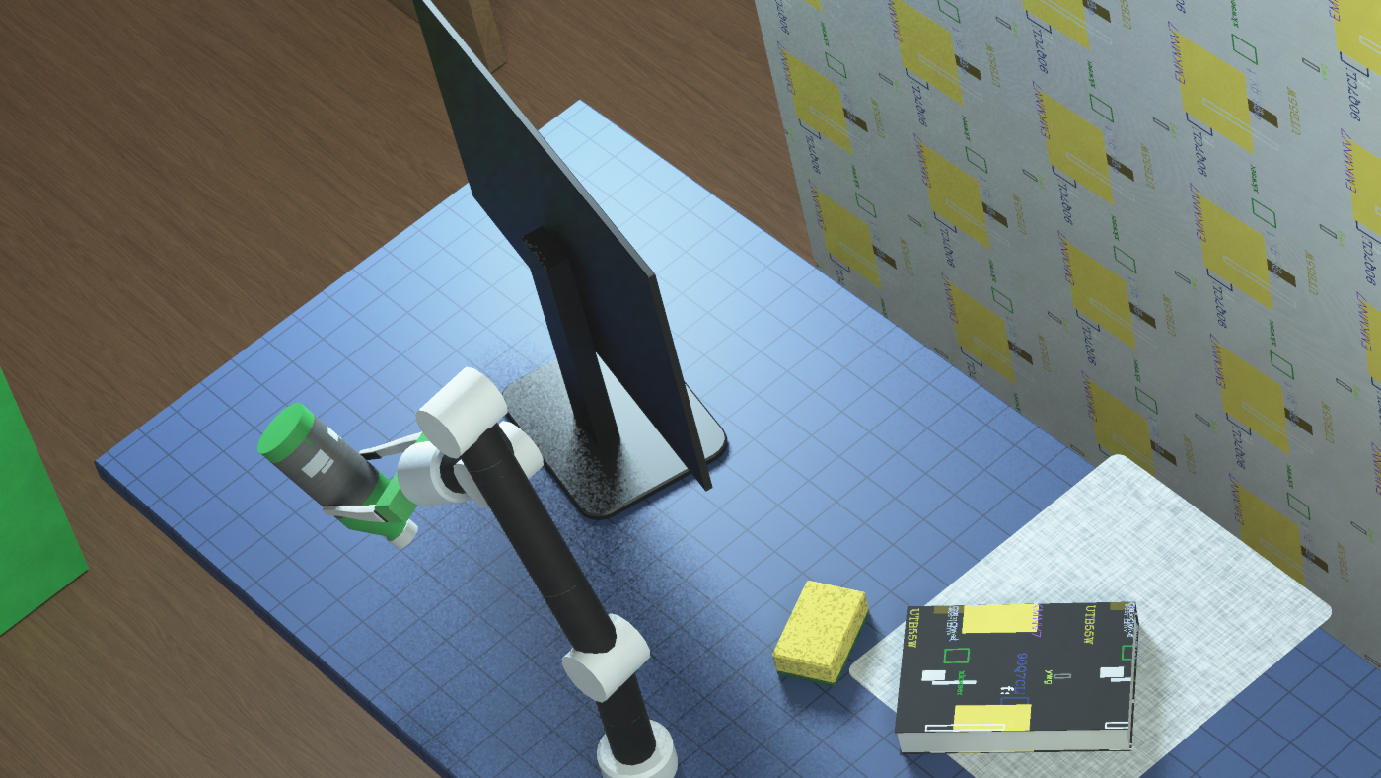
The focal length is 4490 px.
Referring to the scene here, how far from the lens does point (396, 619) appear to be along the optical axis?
4.488m

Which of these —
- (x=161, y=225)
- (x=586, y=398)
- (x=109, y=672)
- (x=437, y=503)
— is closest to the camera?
(x=437, y=503)

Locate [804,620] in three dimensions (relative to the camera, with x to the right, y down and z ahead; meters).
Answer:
(0.110, 0.224, 4.354)

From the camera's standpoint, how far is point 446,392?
13.177 ft

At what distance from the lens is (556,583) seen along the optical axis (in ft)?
13.484

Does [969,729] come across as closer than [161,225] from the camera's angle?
Yes

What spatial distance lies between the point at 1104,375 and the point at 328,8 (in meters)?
1.782

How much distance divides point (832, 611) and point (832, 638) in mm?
33

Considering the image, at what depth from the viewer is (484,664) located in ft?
14.534

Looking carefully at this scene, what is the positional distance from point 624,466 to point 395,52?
183.0cm

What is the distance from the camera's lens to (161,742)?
552.7 cm

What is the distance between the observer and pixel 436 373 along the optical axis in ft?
15.415

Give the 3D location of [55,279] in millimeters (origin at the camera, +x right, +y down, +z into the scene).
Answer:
(-860, -148, 6090)

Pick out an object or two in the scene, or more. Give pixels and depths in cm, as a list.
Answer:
- bottle (328, 469): 432.4 cm
- monitor (590, 301): 439.8 cm

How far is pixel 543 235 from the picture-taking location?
4.409m

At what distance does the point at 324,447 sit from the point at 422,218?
586 mm

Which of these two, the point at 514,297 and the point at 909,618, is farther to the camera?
the point at 514,297

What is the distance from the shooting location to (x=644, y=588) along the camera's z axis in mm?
4458
